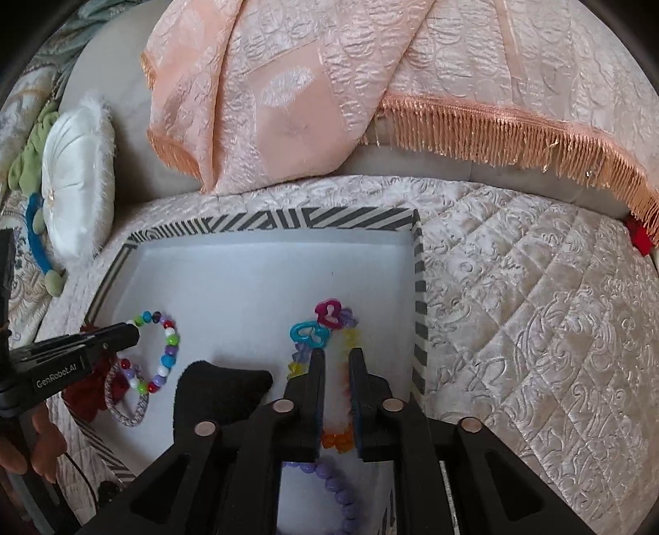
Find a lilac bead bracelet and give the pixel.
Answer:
[336,490]

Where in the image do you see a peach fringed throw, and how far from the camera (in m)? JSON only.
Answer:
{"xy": [330, 82], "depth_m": 0.158}

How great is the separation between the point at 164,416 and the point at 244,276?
5.26 inches

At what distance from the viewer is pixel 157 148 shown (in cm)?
25.0

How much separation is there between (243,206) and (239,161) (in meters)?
0.06

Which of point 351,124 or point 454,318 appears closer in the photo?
point 454,318

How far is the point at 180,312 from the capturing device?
19.7 cm

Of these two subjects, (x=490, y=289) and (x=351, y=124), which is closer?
(x=490, y=289)

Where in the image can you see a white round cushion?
[80,181]

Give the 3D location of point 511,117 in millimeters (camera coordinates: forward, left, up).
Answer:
(132, -147, 143)

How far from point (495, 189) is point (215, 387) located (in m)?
0.29

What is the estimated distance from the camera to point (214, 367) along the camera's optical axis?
136 mm

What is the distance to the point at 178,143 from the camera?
258mm

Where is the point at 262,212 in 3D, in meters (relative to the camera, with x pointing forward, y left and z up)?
(0.186, 0.054, 0.062)

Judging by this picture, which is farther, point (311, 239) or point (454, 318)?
point (311, 239)

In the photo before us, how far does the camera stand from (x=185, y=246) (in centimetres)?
24.3

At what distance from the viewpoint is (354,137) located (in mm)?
197

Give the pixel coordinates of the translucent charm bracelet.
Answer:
(325, 315)

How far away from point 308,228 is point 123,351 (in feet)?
0.72

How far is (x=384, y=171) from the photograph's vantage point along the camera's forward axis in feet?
0.79

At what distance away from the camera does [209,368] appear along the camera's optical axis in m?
0.13
